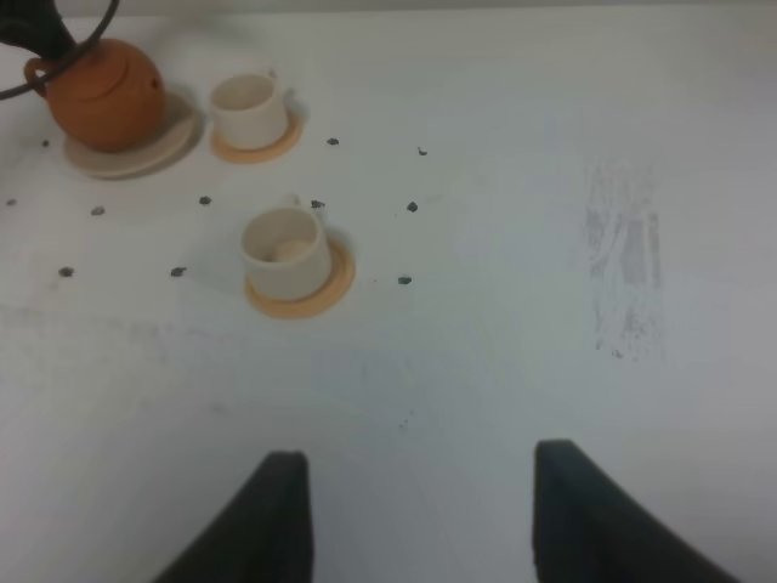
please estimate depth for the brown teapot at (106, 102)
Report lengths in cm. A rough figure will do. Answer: 54
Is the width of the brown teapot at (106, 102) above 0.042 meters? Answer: yes
